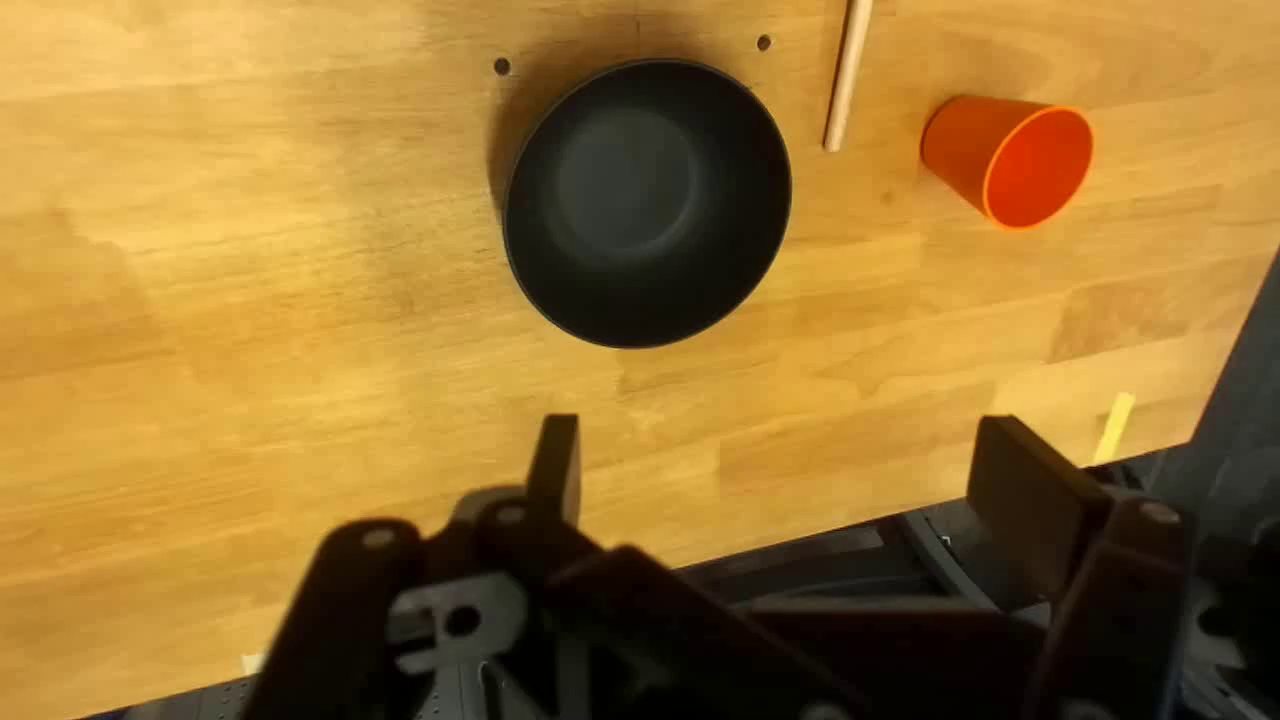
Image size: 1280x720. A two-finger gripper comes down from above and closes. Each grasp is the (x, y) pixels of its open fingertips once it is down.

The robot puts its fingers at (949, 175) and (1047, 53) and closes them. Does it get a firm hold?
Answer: No

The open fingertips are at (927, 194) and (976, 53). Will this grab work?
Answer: No

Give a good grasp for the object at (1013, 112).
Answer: [[980, 225], [1056, 95]]

